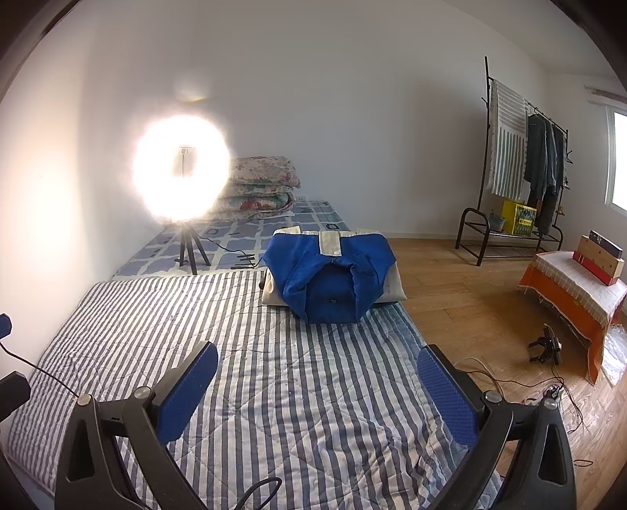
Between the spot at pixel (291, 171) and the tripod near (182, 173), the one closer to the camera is the tripod near (182, 173).
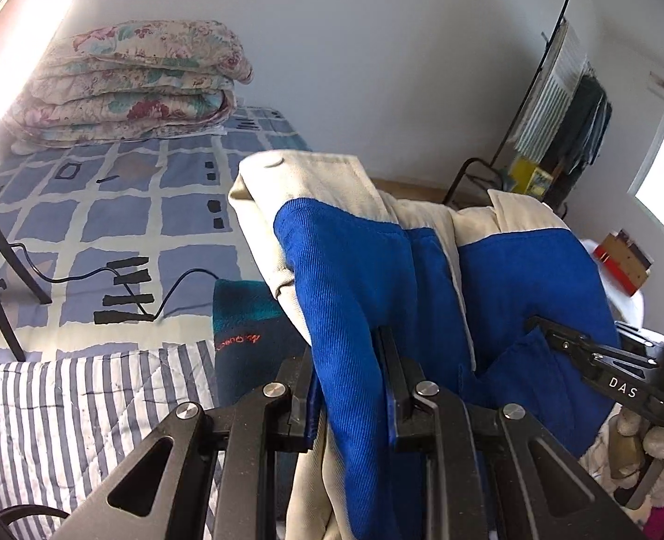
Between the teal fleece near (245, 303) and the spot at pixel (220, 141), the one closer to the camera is the teal fleece near (245, 303).
